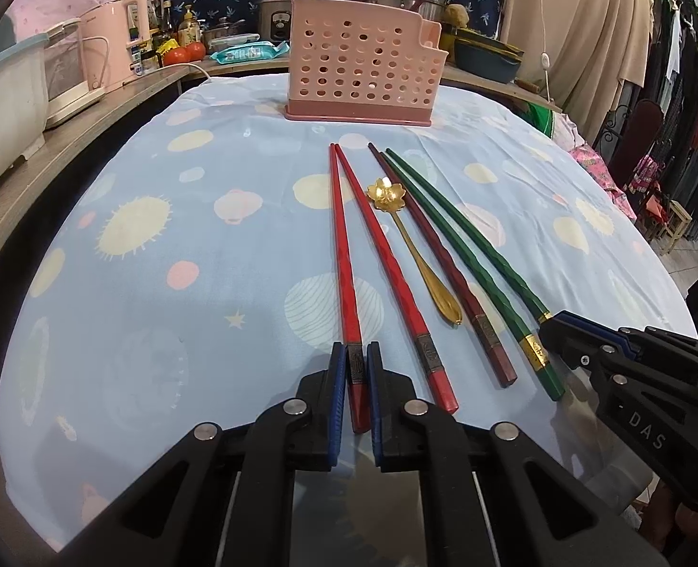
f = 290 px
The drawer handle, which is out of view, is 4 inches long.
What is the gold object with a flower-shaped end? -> Spoon
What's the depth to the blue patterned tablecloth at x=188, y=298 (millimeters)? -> 137mm
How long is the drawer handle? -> The drawer handle is 4 inches long.
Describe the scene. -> A black gripper reaches over a table with a light blue cloth printed with planets and stars. Red, dark red and green chopsticks lie beside a gold spoon, with a pink perforated basket behind them. A cluttered counter runs along the back, and clothes hang on the right.
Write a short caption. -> A robot gripper hovers over colourful chopsticks and a gold spoon on a blue tablecloth.
